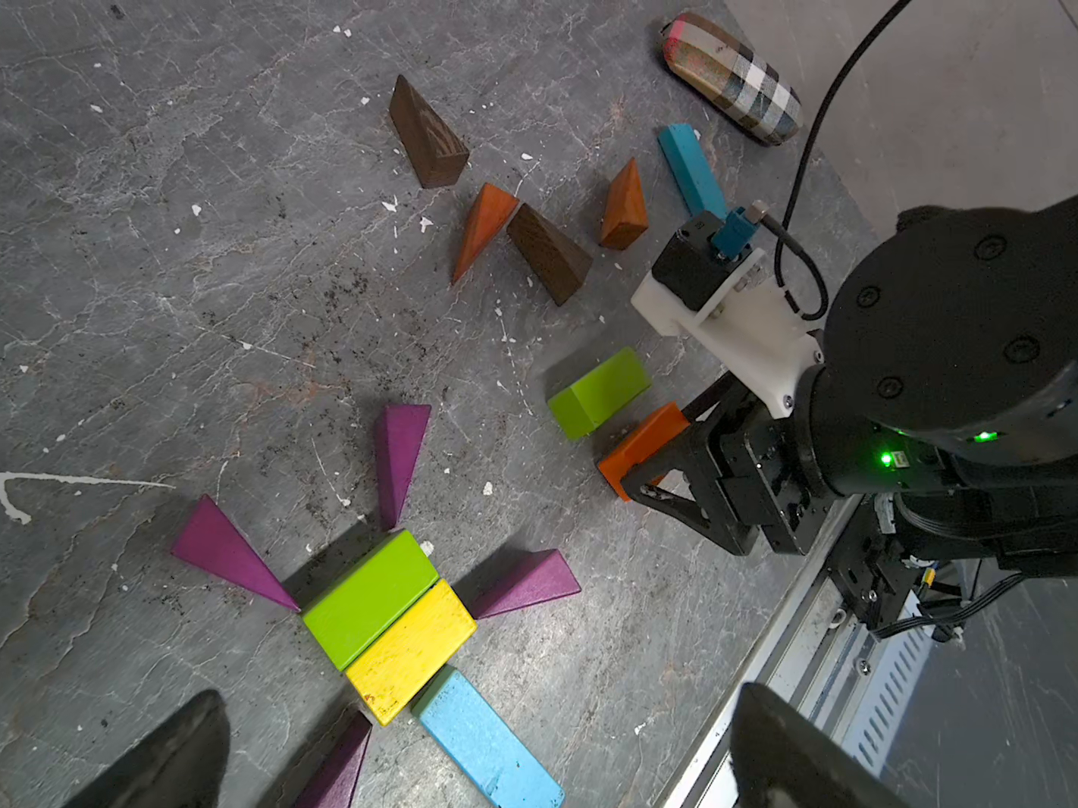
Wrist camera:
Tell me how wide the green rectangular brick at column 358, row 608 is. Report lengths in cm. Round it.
3 centimetres

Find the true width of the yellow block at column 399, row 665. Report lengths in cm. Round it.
3 centimetres

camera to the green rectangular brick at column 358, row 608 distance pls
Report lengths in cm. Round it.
23 centimetres

